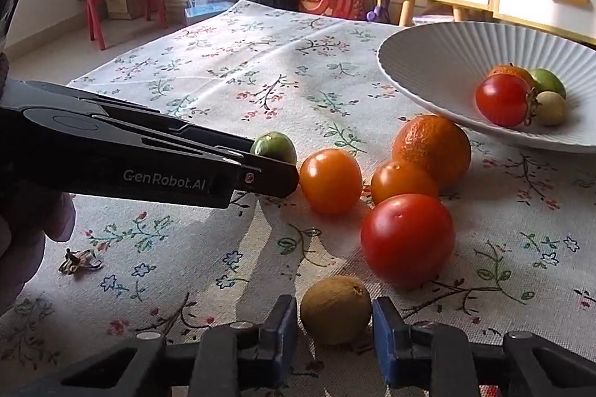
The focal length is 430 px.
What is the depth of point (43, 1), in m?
1.74
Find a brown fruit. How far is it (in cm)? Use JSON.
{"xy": [336, 309], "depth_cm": 14.0}
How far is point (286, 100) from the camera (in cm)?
30.3
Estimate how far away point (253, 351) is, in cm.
9.9
